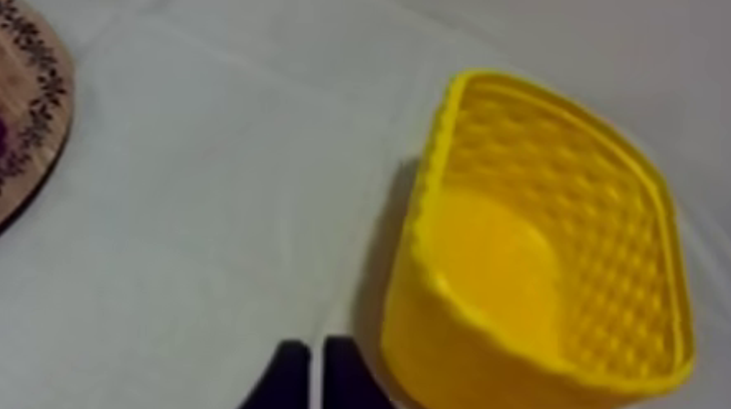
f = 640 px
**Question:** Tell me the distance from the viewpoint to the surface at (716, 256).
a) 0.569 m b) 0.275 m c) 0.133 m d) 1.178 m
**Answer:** a

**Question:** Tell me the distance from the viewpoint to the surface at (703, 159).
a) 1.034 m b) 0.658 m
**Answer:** b

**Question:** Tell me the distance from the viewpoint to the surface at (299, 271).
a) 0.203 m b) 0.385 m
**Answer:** b

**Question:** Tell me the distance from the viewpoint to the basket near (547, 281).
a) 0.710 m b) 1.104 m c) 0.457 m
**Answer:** c

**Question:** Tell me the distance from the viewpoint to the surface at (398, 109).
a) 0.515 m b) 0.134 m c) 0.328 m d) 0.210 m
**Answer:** a

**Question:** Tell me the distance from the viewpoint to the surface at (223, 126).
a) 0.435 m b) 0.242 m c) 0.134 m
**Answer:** a

